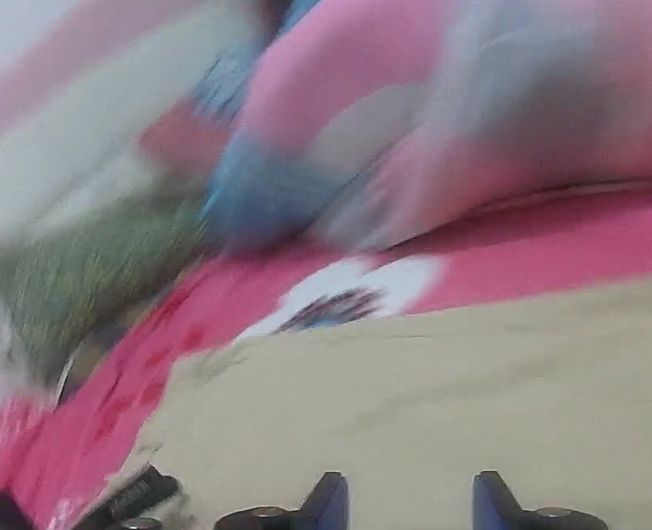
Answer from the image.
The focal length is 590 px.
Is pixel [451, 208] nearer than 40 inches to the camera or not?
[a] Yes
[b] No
a
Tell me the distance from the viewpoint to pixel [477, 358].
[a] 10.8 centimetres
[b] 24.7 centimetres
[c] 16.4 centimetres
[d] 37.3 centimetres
d
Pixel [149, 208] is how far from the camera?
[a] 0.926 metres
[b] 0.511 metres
a
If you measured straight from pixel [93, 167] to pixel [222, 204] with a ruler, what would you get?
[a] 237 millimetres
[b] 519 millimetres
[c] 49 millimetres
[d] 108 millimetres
b
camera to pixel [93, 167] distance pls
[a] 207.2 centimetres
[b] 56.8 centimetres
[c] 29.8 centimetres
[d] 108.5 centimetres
d
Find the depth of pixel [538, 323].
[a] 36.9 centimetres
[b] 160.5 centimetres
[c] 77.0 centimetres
a
